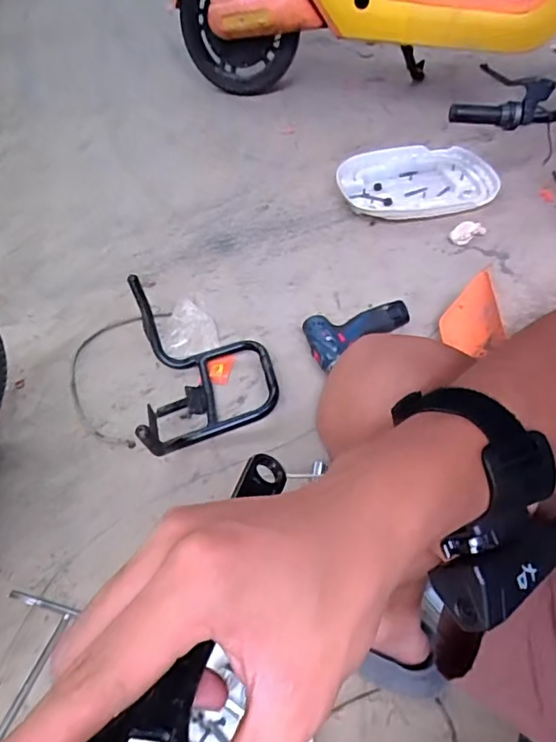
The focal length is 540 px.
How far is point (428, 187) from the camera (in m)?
1.237
